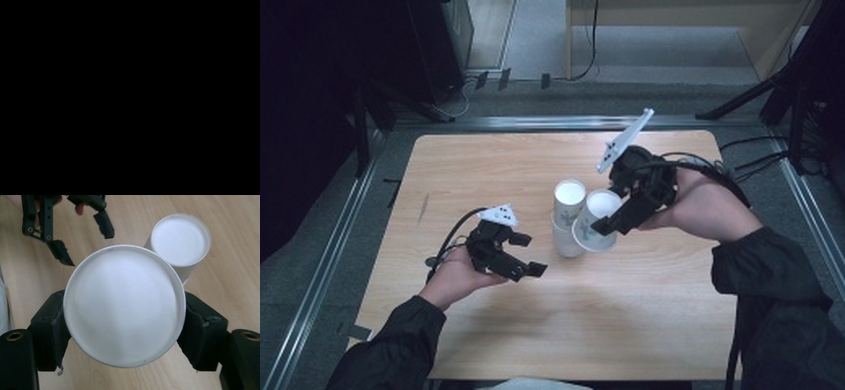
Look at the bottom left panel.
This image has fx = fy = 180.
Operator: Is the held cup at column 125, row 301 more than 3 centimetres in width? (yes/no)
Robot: yes
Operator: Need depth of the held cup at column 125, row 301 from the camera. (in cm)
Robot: 8.0 centimetres from the camera.
